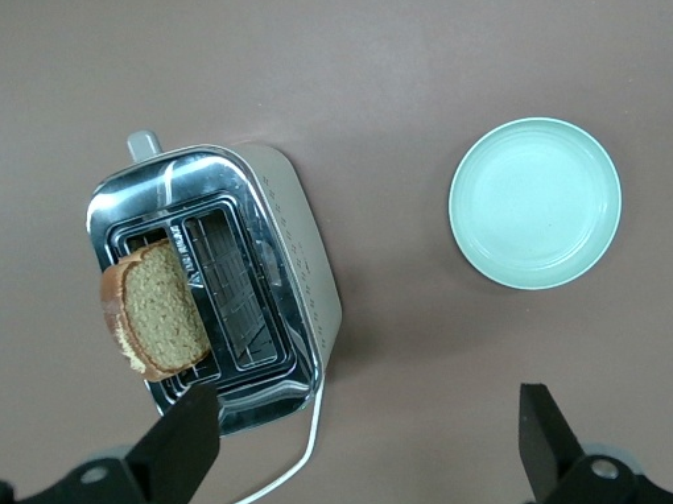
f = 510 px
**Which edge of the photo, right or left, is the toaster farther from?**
right

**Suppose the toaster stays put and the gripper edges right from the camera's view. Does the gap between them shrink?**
no

